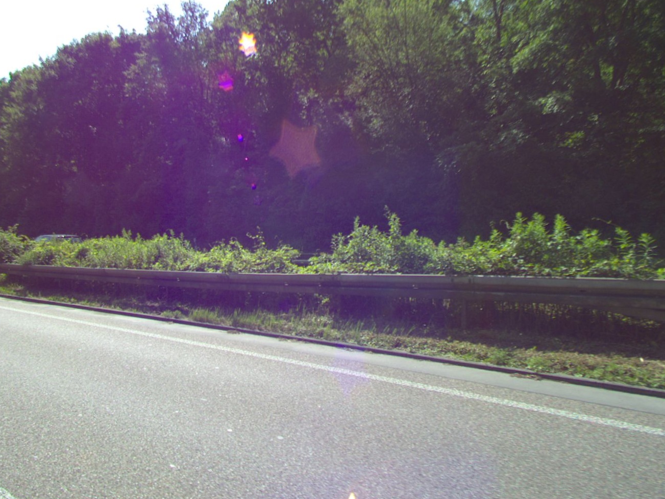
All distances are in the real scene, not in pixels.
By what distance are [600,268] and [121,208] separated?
38919 millimetres

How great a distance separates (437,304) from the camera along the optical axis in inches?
296

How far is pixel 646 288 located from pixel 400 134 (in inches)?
789

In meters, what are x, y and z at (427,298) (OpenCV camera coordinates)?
(1.28, 0.64, 7.28)

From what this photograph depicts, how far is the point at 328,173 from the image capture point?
88.8 feet

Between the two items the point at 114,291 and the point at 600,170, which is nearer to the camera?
the point at 114,291

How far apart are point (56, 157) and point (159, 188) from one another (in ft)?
47.2

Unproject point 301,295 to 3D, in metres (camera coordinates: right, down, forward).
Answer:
(-0.54, 0.77, 8.78)

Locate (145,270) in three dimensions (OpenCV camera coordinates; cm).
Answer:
(-414, 47, 1089)

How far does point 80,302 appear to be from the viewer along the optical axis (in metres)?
11.1

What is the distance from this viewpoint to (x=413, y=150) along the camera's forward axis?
85.4ft

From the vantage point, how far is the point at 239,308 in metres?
9.18

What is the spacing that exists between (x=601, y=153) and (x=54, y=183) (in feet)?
150

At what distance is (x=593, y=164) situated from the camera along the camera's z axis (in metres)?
23.5

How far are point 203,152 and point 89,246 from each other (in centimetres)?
2278

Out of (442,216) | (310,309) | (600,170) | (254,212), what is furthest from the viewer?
(254,212)

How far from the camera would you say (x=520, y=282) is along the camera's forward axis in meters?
6.56

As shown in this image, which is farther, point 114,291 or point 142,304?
point 114,291

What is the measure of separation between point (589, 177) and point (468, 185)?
525 cm

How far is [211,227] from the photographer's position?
32479 mm

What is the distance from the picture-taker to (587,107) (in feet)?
67.7

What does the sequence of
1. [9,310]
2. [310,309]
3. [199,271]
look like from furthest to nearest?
[9,310] → [199,271] → [310,309]
